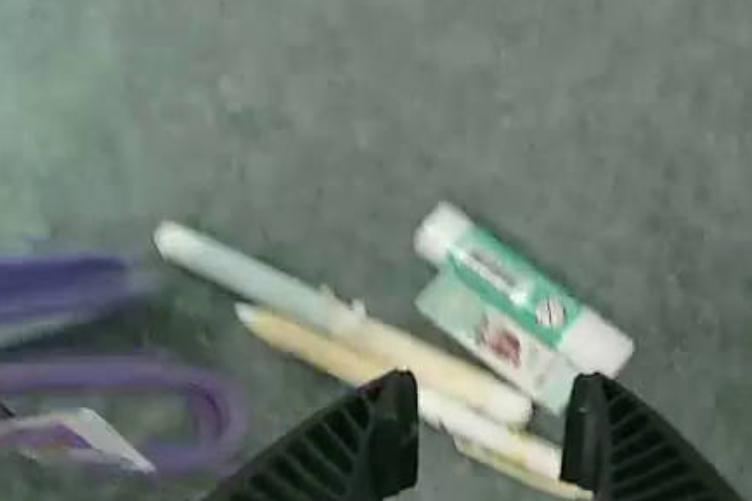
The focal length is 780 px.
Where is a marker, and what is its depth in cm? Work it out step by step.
Pixel: (245, 276)
Endpoints: (156, 230), (529, 413)
Size in the image = √((529 − 156)² + (413 − 230)²) = 415 px
Real size ≈ 14.3 cm
Distance = focal length × real size / size in the image = 780 × 14.3 / 415 = 26.9 cm
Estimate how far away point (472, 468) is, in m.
0.260
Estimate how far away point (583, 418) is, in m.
0.118
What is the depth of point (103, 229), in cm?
27.9
